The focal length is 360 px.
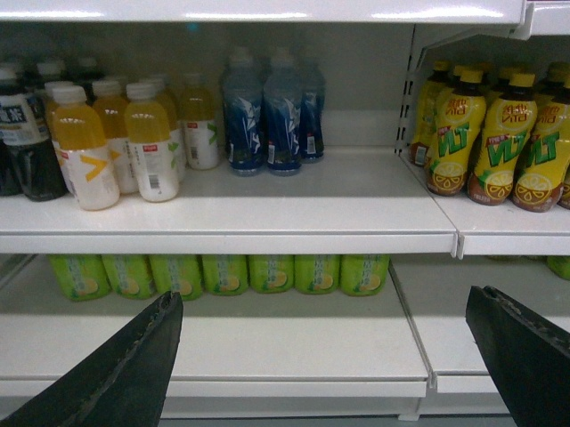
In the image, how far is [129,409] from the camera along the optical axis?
73 mm

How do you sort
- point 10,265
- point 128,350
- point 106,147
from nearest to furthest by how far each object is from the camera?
point 128,350 → point 106,147 → point 10,265

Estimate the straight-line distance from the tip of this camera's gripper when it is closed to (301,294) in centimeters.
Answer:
70.5

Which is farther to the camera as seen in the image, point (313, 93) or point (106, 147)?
point (313, 93)

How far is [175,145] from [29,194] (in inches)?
10.30

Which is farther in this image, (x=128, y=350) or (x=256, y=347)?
(x=256, y=347)

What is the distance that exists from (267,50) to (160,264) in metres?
0.482

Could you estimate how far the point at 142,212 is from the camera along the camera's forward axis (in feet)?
1.896

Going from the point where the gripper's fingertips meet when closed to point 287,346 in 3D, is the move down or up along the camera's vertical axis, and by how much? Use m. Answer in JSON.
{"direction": "down", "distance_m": 0.219}

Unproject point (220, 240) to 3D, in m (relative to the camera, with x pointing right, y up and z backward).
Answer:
(-0.105, -0.032, -0.528)

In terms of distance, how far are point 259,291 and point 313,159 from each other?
1.016ft

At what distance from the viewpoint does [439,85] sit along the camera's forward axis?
0.667m

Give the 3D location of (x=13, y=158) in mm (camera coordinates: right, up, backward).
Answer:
(-450, 97, -575)

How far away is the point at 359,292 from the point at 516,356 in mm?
713

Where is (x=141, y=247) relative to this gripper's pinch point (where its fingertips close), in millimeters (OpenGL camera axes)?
(-232, -20, -428)

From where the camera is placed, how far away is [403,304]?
2.518 ft

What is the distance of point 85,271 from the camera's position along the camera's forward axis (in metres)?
0.737

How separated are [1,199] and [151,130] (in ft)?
1.035

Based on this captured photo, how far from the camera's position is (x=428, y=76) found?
0.737 m

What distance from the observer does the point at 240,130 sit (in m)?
0.669

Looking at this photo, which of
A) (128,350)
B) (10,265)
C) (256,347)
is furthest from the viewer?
(10,265)

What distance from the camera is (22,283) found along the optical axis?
82.9 centimetres

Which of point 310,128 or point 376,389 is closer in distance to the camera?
point 376,389

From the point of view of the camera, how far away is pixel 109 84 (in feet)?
1.835

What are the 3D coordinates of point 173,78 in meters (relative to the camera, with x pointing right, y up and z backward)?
(-0.242, 0.288, -0.729)

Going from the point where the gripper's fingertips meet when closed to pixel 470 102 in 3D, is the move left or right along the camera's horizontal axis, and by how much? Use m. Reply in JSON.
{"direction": "right", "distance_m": 0.271}

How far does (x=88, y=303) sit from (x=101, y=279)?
60 mm
